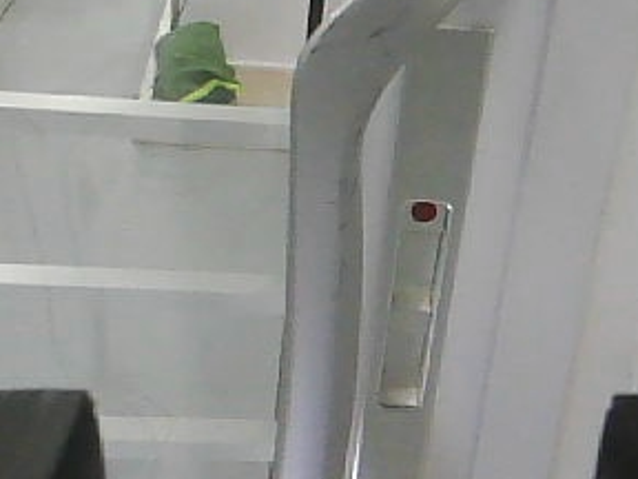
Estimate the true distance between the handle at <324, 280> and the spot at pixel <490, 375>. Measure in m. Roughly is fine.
0.11m
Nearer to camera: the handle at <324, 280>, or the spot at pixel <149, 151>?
The handle at <324, 280>
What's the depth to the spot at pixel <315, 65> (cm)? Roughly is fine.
30cm
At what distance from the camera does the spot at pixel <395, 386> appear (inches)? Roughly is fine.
16in
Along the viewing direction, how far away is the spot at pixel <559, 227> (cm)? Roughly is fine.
38cm
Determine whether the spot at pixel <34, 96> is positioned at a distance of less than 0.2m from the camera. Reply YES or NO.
NO
